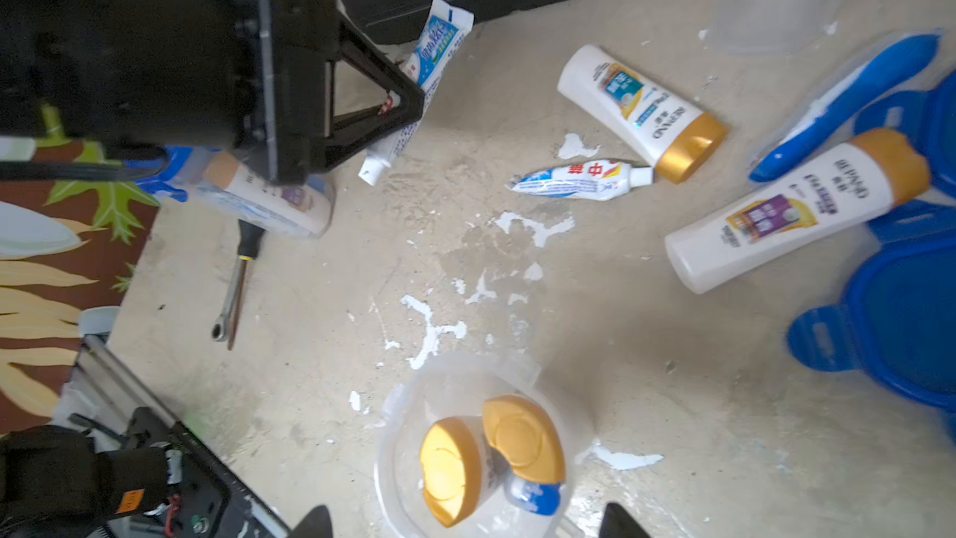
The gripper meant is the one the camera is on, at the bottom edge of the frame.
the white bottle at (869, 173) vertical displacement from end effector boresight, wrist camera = 63 millimetres up
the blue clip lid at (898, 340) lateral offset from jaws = 225 millimetres to the right
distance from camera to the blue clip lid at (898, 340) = 192 millimetres
